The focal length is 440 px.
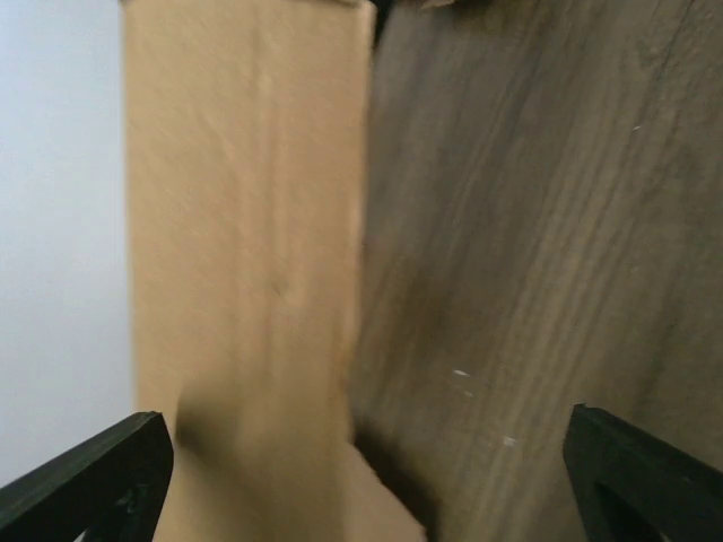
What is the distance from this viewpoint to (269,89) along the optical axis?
82 mm

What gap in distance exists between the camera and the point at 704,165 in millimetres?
234

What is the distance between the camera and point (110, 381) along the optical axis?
66.1 cm

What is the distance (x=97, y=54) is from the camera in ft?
1.833

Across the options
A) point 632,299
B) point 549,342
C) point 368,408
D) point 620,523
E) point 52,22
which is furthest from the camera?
point 52,22

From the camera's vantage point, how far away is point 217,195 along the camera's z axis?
83 mm

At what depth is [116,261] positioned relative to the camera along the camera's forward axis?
62.8cm

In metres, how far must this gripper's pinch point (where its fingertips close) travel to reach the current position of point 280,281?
0.038

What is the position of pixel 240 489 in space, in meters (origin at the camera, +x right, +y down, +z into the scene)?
(-0.027, 0.046, 0.093)

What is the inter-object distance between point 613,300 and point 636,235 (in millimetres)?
40

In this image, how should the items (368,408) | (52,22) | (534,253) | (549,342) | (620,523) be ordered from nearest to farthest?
(620,523), (549,342), (534,253), (368,408), (52,22)

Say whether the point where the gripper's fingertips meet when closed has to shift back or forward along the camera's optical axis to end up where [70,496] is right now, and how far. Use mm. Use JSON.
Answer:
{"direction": "back", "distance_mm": 31}

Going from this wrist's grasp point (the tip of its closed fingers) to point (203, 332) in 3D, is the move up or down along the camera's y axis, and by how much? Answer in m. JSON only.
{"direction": "up", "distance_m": 0.023}

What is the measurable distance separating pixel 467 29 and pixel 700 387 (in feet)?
1.255

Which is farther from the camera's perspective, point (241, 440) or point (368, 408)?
point (368, 408)

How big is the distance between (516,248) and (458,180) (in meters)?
0.103

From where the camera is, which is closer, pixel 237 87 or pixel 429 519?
pixel 237 87

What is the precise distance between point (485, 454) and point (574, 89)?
0.266 metres

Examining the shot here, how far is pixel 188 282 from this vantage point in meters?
0.086

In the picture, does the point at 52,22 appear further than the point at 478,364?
Yes

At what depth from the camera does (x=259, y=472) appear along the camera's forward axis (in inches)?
3.63

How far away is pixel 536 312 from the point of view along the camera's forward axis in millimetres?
299

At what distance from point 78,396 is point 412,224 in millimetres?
562

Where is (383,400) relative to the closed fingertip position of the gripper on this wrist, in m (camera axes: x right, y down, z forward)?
(0.015, 0.081, 0.313)

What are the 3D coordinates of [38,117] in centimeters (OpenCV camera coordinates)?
(-40.8, -19.6, 54.5)

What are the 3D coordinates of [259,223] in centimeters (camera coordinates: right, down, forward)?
(-2.0, -1.0, 8.5)

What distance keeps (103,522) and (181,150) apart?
2.73 inches
